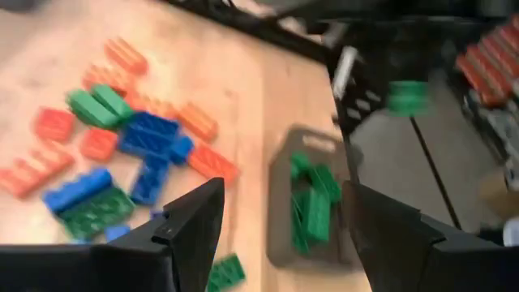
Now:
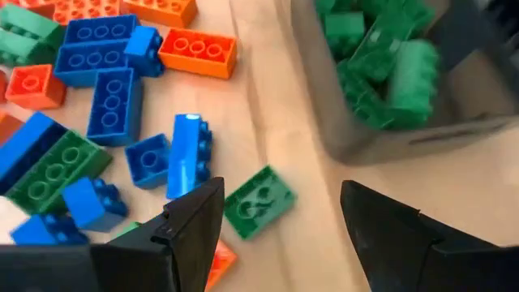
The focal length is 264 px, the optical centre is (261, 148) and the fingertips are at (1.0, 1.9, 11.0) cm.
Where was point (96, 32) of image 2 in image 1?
[153, 124]
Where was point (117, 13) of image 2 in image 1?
[171, 117]
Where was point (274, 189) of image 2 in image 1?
[234, 271]
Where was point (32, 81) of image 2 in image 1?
[100, 141]
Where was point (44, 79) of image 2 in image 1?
[109, 143]
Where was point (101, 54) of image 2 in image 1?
[153, 141]
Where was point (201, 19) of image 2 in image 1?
[218, 142]
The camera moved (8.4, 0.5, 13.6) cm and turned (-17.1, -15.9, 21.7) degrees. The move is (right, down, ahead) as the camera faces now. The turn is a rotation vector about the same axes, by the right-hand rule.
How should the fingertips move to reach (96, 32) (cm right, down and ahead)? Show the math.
Same point in image 1: (153, 124)
Lens distortion: small
With the camera's turn undone = (153, 124) rotated by (17.1, 15.9, -21.7) degrees = (211, 75)
Shift in x = 211 - 96 = 115 px
Pixels from centre = 211 - 261 = -50 px
Depth = (focal length * move right - pixels from centre * move ahead) / shift = (264 * 8.4 - (-50) * 13.6) / 115 = (2217.6 - (-680)) / 115 = 2897.6 / 115 = 25.2 cm
Right of the camera ≈ -16.0 cm
Down from the camera ≈ -11.3 cm
From the fingertips = (right, down, depth) - fingertips = (-16.0, -11.3, 25.2) - (1.0, 1.9, 11.0) = (-17.0, -13.2, 14.2) cm
Between the fingers? no
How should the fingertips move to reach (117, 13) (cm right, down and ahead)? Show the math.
Same point in image 1: (171, 117)
Lens distortion: small
With the camera's turn undone = (171, 117) rotated by (17.1, 15.9, -21.7) degrees = (223, 61)
Shift in x = 223 - 117 = 106 px
Pixels from centre = 223 - 261 = -38 px
Depth = (focal length * move right - pixels from centre * move ahead) / shift = (264 * 8.4 - (-38) * 13.6) / 106 = (2217.6 - (-516.8)) / 106 = 2734.4 / 106 = 25.8 cm
Right of the camera ≈ -14.3 cm
Down from the camera ≈ -13.4 cm
From the fingertips = (right, down, depth) - fingertips = (-14.3, -13.4, 25.8) - (1.0, 1.9, 11.0) = (-15.3, -15.3, 14.8) cm
Between the fingers? no
